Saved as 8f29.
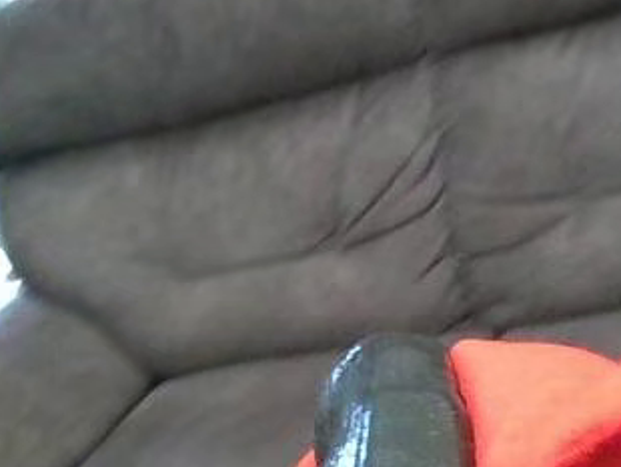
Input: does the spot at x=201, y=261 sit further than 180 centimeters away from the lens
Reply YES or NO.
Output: NO
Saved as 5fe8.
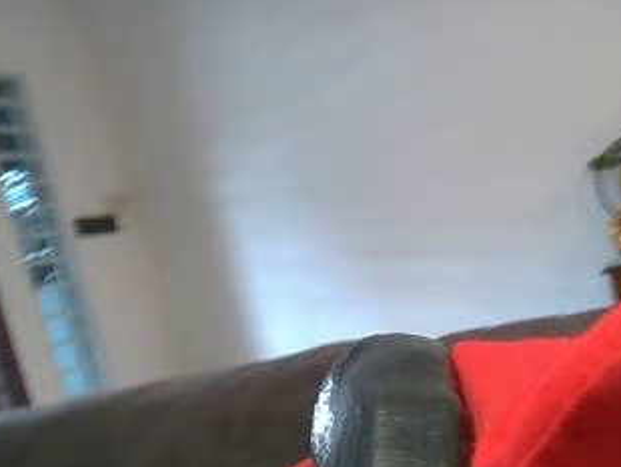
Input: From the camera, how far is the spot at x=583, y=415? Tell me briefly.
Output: 5.5 centimeters from the camera.
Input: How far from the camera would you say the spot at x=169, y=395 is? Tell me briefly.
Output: Roughly 79.9 centimeters from the viewpoint.
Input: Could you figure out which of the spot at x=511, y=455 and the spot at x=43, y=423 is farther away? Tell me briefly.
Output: The spot at x=43, y=423 is farther.
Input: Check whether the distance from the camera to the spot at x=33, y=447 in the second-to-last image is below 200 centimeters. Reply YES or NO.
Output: YES
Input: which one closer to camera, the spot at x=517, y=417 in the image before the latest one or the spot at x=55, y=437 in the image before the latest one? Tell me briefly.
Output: The spot at x=517, y=417 in the image before the latest one, it seems.
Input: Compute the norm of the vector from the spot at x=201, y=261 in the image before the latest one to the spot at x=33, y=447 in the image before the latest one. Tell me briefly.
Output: I get 28.9 centimeters.
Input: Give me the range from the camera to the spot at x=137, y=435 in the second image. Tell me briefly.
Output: It's roughly 78.7 centimeters from the lens.
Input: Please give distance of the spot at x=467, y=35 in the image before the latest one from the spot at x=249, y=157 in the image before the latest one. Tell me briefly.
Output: Roughly 29.4 centimeters in a straight line.
